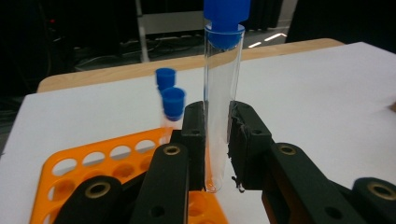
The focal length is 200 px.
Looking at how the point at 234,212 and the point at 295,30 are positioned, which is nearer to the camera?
the point at 234,212

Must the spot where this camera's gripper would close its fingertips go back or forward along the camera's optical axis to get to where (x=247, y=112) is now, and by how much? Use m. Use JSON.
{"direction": "back", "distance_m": 0.024}

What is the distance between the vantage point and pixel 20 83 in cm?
110.2

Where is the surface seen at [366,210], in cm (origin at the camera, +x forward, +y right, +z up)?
(5.3, 4.4, -2.6)

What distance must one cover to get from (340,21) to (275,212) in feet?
4.596

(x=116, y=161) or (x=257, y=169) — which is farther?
(x=116, y=161)

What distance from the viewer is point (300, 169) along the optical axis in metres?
0.060

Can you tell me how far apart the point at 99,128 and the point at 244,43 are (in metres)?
2.170

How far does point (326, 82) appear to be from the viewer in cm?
39.0

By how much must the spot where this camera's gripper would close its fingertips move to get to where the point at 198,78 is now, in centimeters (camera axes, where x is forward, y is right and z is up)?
(26.9, -0.9, 7.2)

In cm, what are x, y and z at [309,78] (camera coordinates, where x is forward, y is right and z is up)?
(40.0, 22.1, 6.8)

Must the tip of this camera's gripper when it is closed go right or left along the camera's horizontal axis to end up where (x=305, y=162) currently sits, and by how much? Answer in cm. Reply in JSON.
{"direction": "right", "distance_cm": 2.4}

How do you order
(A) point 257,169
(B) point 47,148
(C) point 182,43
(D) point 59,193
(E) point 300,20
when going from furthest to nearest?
1. (C) point 182,43
2. (E) point 300,20
3. (B) point 47,148
4. (D) point 59,193
5. (A) point 257,169

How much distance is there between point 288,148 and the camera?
72 millimetres

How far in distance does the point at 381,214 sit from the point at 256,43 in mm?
2368

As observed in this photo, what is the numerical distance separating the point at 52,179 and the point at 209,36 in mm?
169

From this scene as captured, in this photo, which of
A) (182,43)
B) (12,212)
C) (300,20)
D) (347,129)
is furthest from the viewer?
(182,43)

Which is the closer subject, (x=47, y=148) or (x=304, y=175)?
(x=304, y=175)

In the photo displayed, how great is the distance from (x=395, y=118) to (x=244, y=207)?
0.296 meters

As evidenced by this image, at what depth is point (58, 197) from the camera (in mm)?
151

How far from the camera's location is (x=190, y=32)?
87.01 inches

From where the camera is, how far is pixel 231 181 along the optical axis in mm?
217

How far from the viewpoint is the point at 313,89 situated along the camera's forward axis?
1.201 ft

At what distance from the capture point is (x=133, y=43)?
6.823 ft

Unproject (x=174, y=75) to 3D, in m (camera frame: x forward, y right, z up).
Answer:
(0.157, -0.018, 0.029)

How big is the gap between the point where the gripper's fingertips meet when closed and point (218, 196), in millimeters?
119

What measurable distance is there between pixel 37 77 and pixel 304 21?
1.685m
